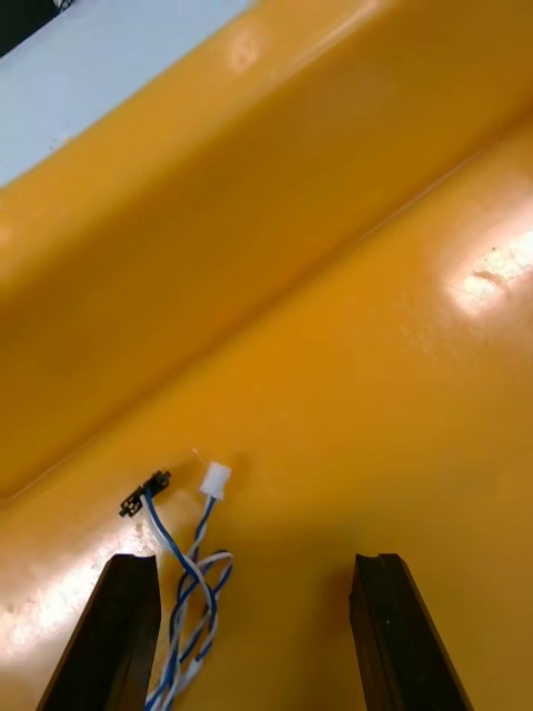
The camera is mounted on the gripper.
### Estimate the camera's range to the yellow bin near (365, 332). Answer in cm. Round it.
12 centimeters

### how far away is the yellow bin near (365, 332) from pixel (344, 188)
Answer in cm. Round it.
4 centimeters

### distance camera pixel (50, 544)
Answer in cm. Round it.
12 centimeters

